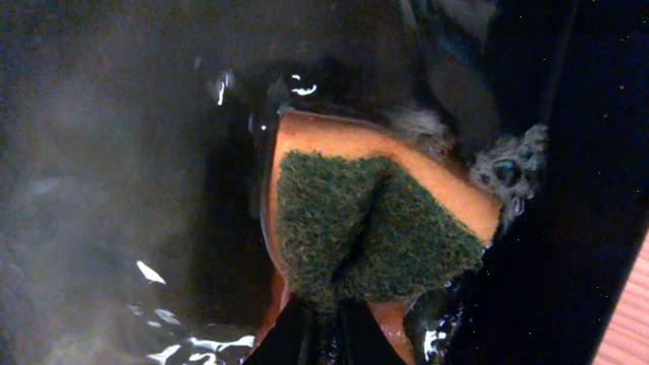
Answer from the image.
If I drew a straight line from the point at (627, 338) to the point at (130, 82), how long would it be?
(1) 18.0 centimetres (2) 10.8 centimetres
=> (1) 18.0 centimetres
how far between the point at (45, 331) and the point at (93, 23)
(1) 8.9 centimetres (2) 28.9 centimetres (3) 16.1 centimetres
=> (1) 8.9 centimetres
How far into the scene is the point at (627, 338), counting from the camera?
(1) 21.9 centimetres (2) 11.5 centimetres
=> (2) 11.5 centimetres
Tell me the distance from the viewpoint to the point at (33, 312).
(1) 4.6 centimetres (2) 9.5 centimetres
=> (2) 9.5 centimetres
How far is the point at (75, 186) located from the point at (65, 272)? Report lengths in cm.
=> 2.6 centimetres.
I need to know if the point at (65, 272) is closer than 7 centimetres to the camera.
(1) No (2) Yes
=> (1) No
